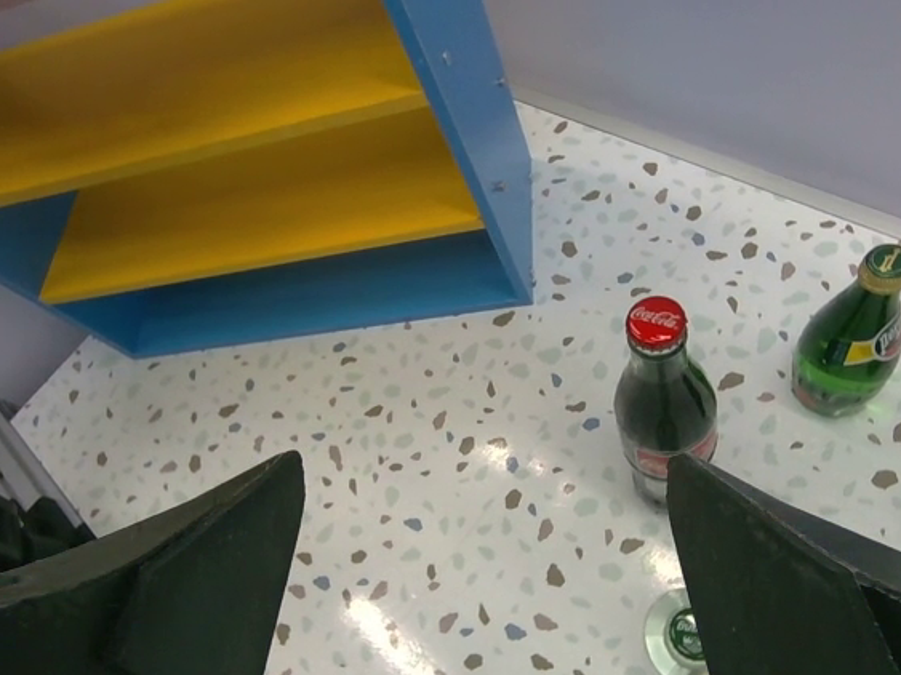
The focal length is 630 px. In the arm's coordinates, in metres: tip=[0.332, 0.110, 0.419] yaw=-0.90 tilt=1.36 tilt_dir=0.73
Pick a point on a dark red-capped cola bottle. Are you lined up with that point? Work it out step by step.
Dark red-capped cola bottle: at (663, 395)
Going straight down, the gripper lands at: (631, 636)
Offset right in the image ≈ 0.046 m
Offset up in the image ≈ 0.098 m
Image right, in the arm's axes = (cos(yaw), sin(yaw)) = (cos(-0.90), sin(-0.90)) = (0.622, -0.783)
Image up, in the arm's axes = (-sin(yaw), cos(yaw)) = (0.783, 0.622)
Move = offset right × image right + offset up × image up = 0.046 × (0.622, -0.783) + 0.098 × (0.783, 0.622) = (0.105, 0.025) m
New position = tip + move = (0.332, 0.110) + (0.105, 0.025) = (0.437, 0.135) m
Length of the move = √(0.105² + 0.025²) = 0.108 m
Lined up (within 0.02 m)? 0.108 ≥ 0.02, so no
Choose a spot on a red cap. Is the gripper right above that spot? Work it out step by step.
Red cap: at (656, 320)
Going straight down, the gripper lands at: (631, 636)
Offset right in the image ≈ 0.047 m
Offset up in the image ≈ 0.107 m
Image right, in the arm's axes = (cos(yaw), sin(yaw)) = (cos(-0.90), sin(-0.90)) = (0.622, -0.783)
Image up, in the arm's axes = (-sin(yaw), cos(yaw)) = (0.783, 0.622)
Move = offset right × image right + offset up × image up = 0.047 × (0.622, -0.783) + 0.107 × (0.783, 0.622) = (0.113, 0.030) m
New position = tip + move = (0.332, 0.110) + (0.113, 0.030) = (0.445, 0.140) m
Length of the move = √(0.113² + 0.030²) = 0.117 m
Lined up (within 0.02 m)? 0.117 ≥ 0.02, so no
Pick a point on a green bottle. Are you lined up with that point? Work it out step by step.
Green bottle: at (852, 341)
Going straight down, the gripper lands at: (631, 636)
Offset right in the image ≈ 0.175 m
Offset up in the image ≈ 0.169 m
Image right, in the arm's axes = (cos(yaw), sin(yaw)) = (cos(-0.90), sin(-0.90)) = (0.622, -0.783)
Image up, in the arm's axes = (-sin(yaw), cos(yaw)) = (0.783, 0.622)
Move = offset right × image right + offset up × image up = 0.175 × (0.622, -0.783) + 0.169 × (0.783, 0.622) = (0.241, -0.032) m
New position = tip + move = (0.332, 0.110) + (0.241, -0.032) = (0.573, 0.078) m
Length of the move = √(0.241² + (-0.032)²) = 0.243 m
Lined up (within 0.02 m)? 0.243 ≥ 0.02, so no
